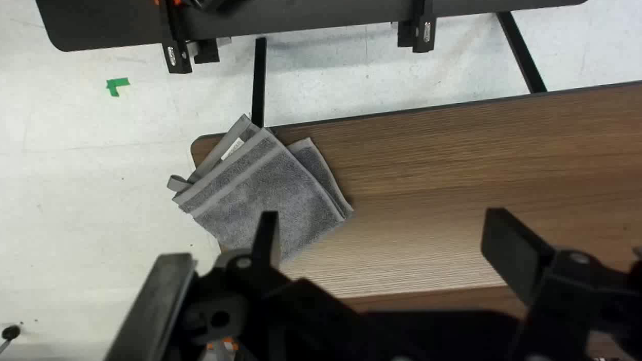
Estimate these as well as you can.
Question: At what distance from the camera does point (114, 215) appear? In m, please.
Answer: 1.327 metres

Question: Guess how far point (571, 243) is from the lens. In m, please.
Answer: 0.524 metres

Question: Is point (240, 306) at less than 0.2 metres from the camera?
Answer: yes

